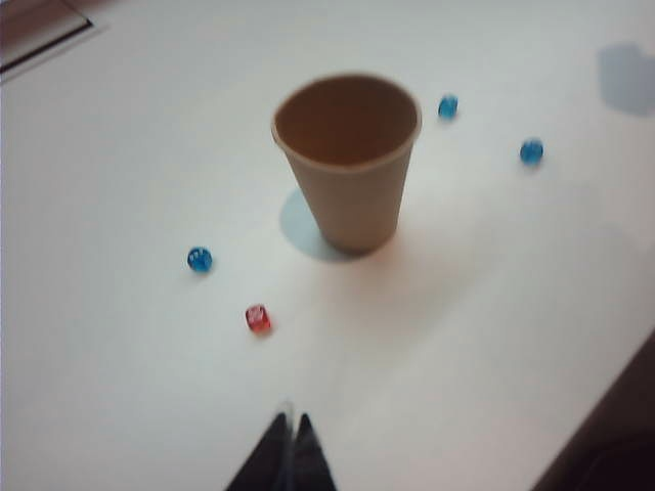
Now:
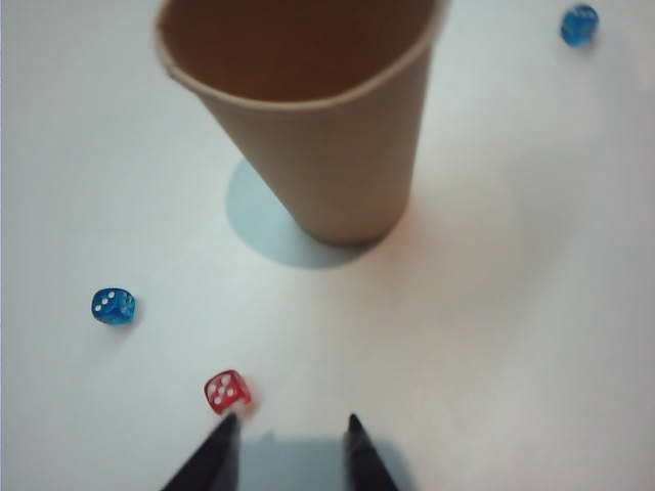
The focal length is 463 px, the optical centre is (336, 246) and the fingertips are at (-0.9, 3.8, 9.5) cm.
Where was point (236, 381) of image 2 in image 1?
[265, 311]
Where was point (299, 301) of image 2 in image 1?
[313, 278]
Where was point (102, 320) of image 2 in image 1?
[191, 266]
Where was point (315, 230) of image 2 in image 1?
[333, 240]
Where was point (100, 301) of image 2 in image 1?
[193, 254]
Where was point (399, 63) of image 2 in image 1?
[392, 155]
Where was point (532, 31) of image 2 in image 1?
[501, 149]
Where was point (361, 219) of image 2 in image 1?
[360, 235]
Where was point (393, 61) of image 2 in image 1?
[389, 153]
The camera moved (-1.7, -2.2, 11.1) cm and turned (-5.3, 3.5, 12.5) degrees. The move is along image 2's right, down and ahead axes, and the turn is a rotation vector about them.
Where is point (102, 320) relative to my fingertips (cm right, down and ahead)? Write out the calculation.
Match in image 1: (191, 266)
Lens distortion: small
With the camera's turn undone = (191, 266) rotated by (5.3, -3.5, -12.5) degrees = (163, 258)
Parallax in y = 258 - 320 = -62 px
Pixels from centre = 258 - 246 = 12 px
Depth = (focal length * move down - pixels from centre * move ahead) / parallax = (463 * (-2.2) - 12 * 11.1) / (-62) = (-1018.6 - 133.2) / (-62) = -1151.8 / (-62) = 18.6 cm
Right of the camera ≈ -9.2 cm
Down from the camera ≈ 2.9 cm
Offset = (right, down, depth) - fingertips = (-9.2, 2.9, 18.6) - (-0.9, 3.8, 9.5) = (-8.3, -0.9, 9.1) cm
Between the fingers? no
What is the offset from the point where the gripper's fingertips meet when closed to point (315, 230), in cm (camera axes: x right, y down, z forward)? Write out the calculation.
Match in image 1: (333, 240)
Lens distortion: small
With the camera's turn undone = (333, 240) rotated by (5.3, -3.5, -12.5) degrees = (299, 201)
Parallax in y = 201 - 230 = -29 px
Pixels from centre = 201 - 246 = -45 px
Depth = (focal length * move down - pixels from centre * move ahead) / parallax = (463 * (-2.2) - (-45) * 11.1) / (-29) = (-1018.6 - (-499.5)) / (-29) = -519.1 / (-29) = 17.9 cm
Right of the camera = (x - centre x) * depth / focal length = (315 - 336) * 17.9 / 463 = -0.8 cm
Down from the camera = (y - centre y) * depth / focal length = (230 - 246) * 17.9 / 463 = -0.6 cm
Offset = (right, down, depth) - fingertips = (-0.8, -0.6, 17.9) - (-0.9, 3.8, 9.5) = (0.1, -4.4, 8.4) cm
Between the fingers? no
